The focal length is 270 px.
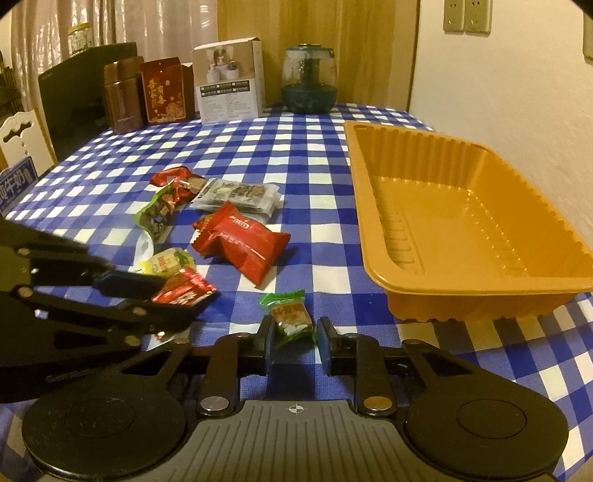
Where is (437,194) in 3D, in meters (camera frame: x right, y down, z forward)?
(0.176, -0.059, 0.315)

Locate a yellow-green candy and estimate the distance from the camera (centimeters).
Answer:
[166,261], 20.3 centimeters

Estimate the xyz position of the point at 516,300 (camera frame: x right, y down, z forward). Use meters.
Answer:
(0.152, 0.038, 0.145)

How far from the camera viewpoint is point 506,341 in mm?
153

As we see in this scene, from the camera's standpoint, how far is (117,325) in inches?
4.18

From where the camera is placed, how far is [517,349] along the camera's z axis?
146 millimetres

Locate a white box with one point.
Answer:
(229,81)

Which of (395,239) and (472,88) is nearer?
(395,239)

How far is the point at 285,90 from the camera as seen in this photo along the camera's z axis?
0.57m

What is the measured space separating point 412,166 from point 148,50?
1.64 meters

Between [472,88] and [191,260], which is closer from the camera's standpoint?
[191,260]

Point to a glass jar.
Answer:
(309, 79)

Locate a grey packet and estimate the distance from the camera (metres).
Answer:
(236, 194), 0.265 metres

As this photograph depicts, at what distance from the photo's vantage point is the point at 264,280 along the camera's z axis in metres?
0.21

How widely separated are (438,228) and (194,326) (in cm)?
24.1

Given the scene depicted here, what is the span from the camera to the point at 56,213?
0.29 m

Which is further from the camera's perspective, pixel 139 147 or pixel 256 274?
pixel 139 147

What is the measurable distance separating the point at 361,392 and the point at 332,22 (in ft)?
2.46

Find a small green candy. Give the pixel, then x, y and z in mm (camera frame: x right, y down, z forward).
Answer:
(289, 313), at (-4, 40, 151)

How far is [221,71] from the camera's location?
490mm

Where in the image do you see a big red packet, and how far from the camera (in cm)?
(244, 242), 20.3 cm

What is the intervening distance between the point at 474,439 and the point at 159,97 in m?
0.73

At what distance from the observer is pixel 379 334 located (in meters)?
0.17
